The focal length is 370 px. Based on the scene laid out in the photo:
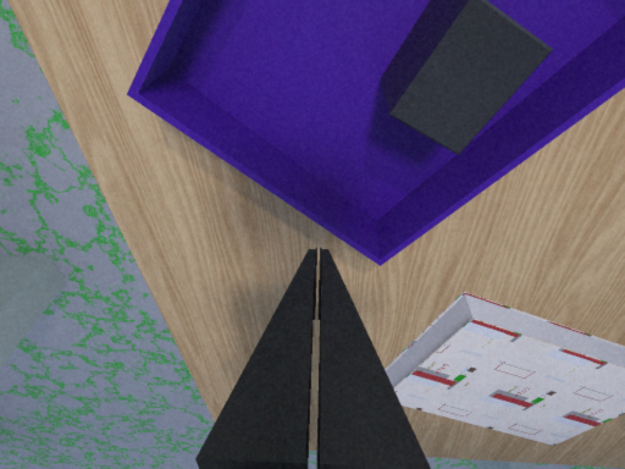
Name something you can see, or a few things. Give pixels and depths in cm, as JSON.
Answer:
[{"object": "book", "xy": [510, 373], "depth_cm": 30.1}, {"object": "tray", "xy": [331, 112], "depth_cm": 19.6}, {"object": "block", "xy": [459, 70], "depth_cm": 13.3}]

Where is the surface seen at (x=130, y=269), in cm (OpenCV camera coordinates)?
(-66.9, 12.8, 135.2)

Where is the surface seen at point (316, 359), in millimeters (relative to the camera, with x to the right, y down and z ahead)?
(4, 120, 355)

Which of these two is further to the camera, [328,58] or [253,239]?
[253,239]

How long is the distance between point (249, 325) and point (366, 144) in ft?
0.649

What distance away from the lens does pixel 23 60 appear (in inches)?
35.22

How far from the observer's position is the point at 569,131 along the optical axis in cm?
19.6

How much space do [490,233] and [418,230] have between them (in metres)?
0.076

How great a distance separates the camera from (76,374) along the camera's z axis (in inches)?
74.61

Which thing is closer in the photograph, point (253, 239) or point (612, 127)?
point (612, 127)

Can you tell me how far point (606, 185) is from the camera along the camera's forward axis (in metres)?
0.215

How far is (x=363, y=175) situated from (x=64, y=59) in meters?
0.170

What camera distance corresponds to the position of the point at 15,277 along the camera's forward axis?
49.31 inches

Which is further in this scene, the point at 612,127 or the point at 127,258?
the point at 127,258

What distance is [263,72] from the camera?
0.185m

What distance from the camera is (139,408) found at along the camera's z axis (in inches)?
82.87

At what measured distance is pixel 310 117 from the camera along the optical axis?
0.198 meters

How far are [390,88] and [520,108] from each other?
0.073m
